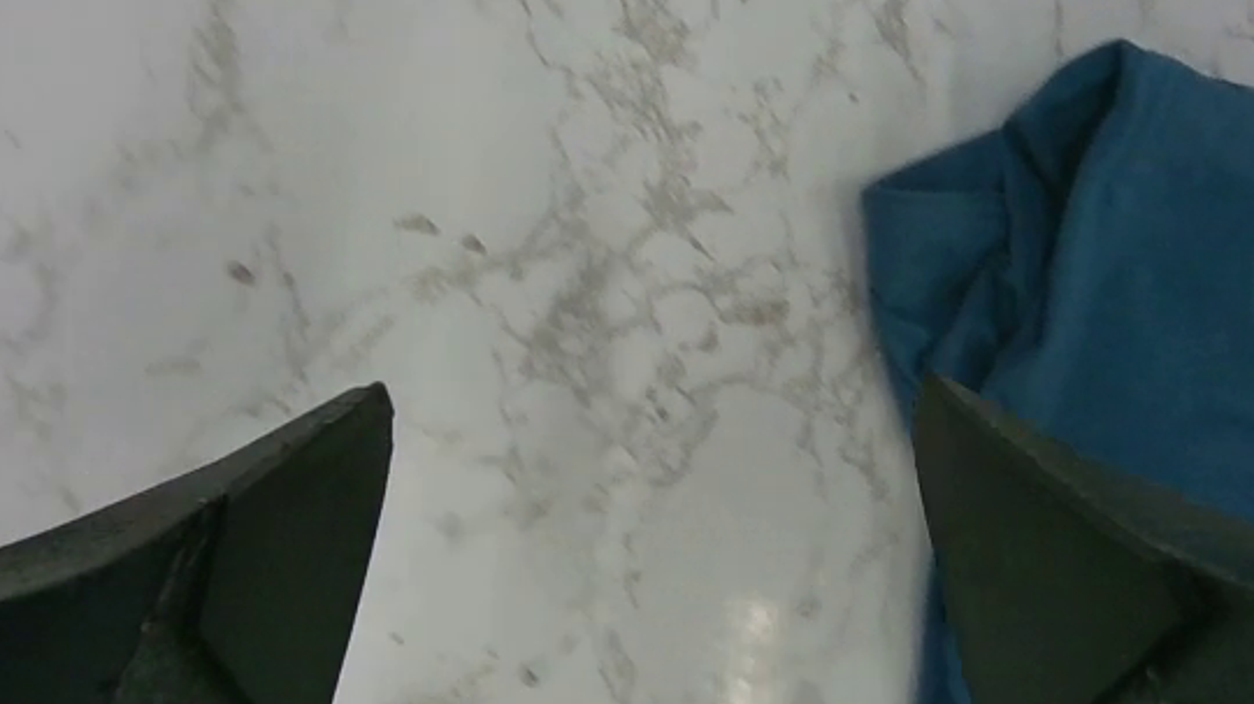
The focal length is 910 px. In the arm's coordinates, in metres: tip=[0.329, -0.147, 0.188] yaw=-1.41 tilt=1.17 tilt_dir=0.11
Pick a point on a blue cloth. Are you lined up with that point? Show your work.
Blue cloth: pixel (1148, 266)
Going straight down, the gripper lands at: (592, 485)
Gap right in the picture ~ 0.185 m
Gap up in the picture ~ 0.070 m
Picture right, in the arm's axes = (cos(yaw), sin(yaw)) = (cos(-1.41), sin(-1.41)) = (0.160, -0.987)
Picture up, in the arm's axes = (-sin(yaw), cos(yaw)) = (0.987, 0.160)
Move = gap right * picture right + gap up * picture up = 0.185 * (0.160, -0.987) + 0.070 * (0.987, 0.160) = (0.099, -0.171) m
Goal = tip + move = (0.329, -0.147) + (0.099, -0.171) = (0.428, -0.318) m
Distance to move = sqrt(0.099**2 + (-0.171)**2) = 0.198 m
Lined up (within 0.02 m)? 0.198 >= 0.02, so no
